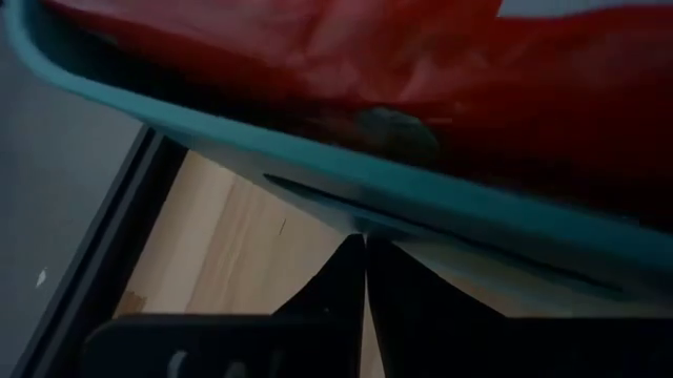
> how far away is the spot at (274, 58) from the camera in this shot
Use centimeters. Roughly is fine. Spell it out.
seven centimetres
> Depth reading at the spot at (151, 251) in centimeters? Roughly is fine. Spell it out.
eighteen centimetres
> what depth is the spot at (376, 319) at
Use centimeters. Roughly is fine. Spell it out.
nine centimetres
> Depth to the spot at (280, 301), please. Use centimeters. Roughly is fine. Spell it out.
fifteen centimetres
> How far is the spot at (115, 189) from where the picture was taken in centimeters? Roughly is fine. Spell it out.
eighteen centimetres
